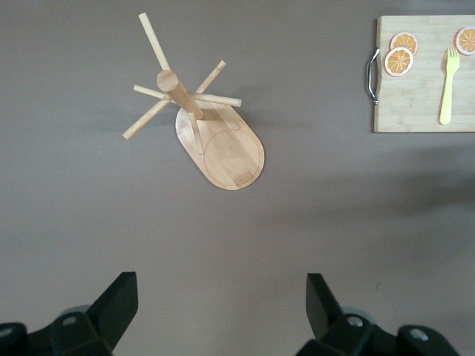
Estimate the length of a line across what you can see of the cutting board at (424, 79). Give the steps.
True size ≈ 23.7 cm
Edges: (424, 15), (424, 131)
Apparent size = 131 - 15 = 116 px
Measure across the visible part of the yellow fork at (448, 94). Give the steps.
True size ≈ 15.5 cm
Edges: (445, 123), (454, 48)
Apparent size = sqrt((454 - 445)^2 + (123 - 48)^2) = 76 px
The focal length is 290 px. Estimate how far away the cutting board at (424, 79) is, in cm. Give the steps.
Distance from the camera = focal length * true size / apparent size = 290 * 23.7 / 116 = 59.2 cm
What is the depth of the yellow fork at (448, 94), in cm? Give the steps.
Distance from the camera = focal length * true size / apparent size = 290 * 15.5 / 76 = 59.1 cm
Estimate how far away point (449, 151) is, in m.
0.636
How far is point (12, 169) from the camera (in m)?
0.611
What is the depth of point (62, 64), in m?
0.595
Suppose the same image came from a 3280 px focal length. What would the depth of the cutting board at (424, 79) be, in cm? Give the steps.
Distance from the camera = focal length * true size / apparent size = 3280 * 23.7 / 116 = 670.1 cm
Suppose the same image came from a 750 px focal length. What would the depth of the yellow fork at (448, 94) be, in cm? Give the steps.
Distance from the camera = focal length * true size / apparent size = 750 * 15.5 / 76 = 153.0 cm
